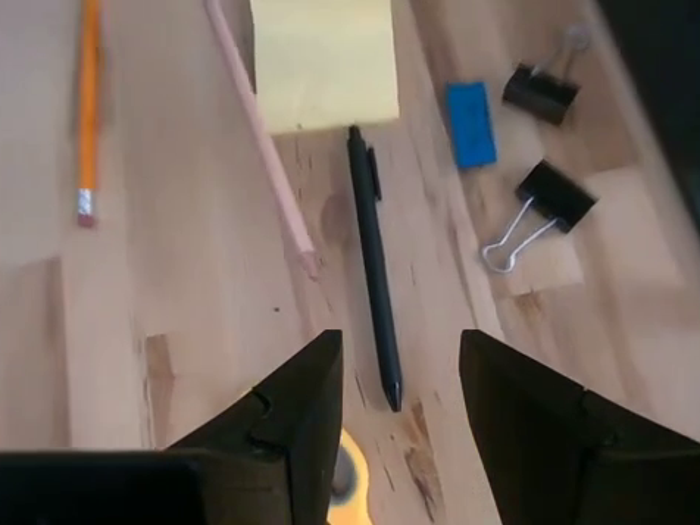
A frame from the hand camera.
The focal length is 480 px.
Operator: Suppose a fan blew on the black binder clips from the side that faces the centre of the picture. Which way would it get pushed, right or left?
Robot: Right
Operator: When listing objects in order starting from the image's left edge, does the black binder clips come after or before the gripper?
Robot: After
